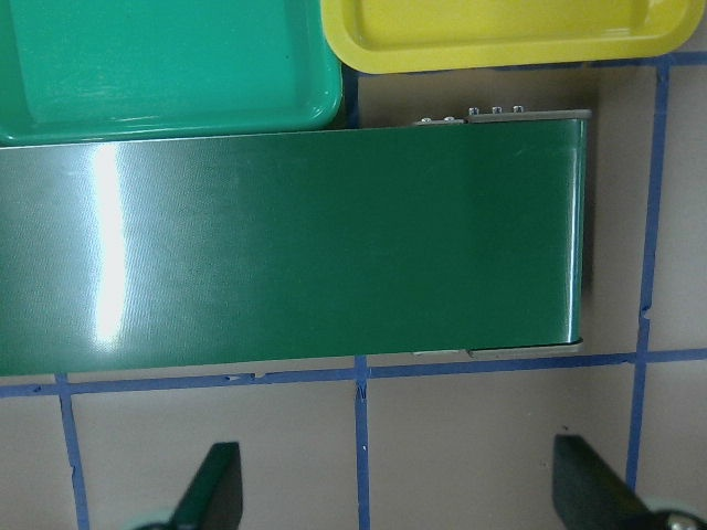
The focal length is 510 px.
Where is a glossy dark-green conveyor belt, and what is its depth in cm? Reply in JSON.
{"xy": [170, 253], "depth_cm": 33.3}
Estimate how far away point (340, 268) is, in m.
0.338
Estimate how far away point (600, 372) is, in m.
0.435
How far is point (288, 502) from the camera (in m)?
0.451
